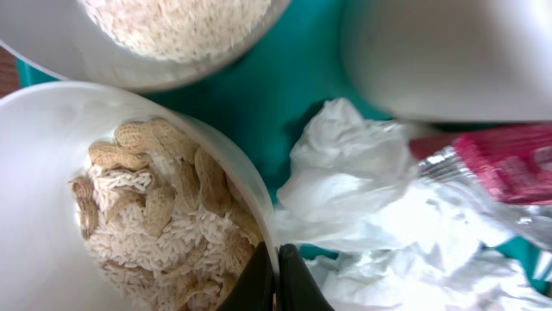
Q1. What's the depth of the point at x=534, y=287 in this frame?
1. 5.6 in
2. 3.4 in
A1. 1

Q2. What is the direct line distance between the point at x=217, y=111 and the point at x=273, y=269?
1. 3.3 in
2. 33.0 in
3. 7.1 in
4. 15.3 in
A2. 1

Q3. Give the depth of the point at x=273, y=269 relative to the camera.
1. 1.1 in
2. 3.0 in
3. 5.0 in
4. 1.8 in
A3. 2

